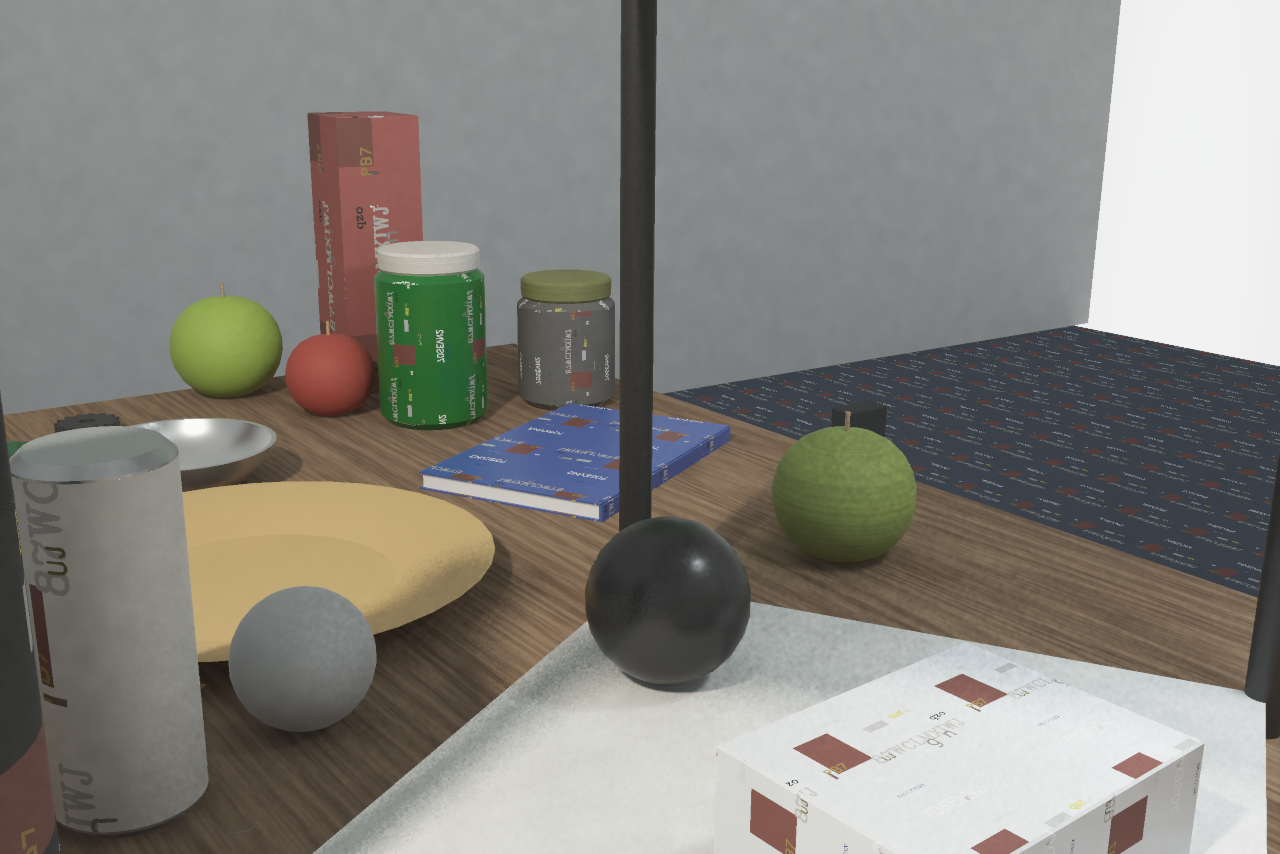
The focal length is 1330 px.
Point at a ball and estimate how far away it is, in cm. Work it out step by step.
Position in the image: (667, 600)
Edge pixels: (609, 541), (726, 659)
Size in the image = sqrt((726 - 609)^2 + (659 - 541)^2) = 166 px
True size ≈ 6.4 cm
Depth = focal length * true size / size in the image = 1330 * 6.4 / 166 = 51.3 cm
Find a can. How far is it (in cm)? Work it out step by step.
Position in the image: (112, 627)
Edge pixels: (90, 427), (143, 833)
Size in the image = sqrt((143 - 90)^2 + (833 - 427)^2) = 409 px
True size ≈ 14.0 cm
Depth = focal length * true size / size in the image = 1330 * 14.0 / 409 = 45.5 cm
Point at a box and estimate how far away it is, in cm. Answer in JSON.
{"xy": [360, 210], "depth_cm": 99.8}
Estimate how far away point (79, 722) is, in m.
0.438
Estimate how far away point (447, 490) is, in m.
0.808
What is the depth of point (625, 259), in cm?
58.9
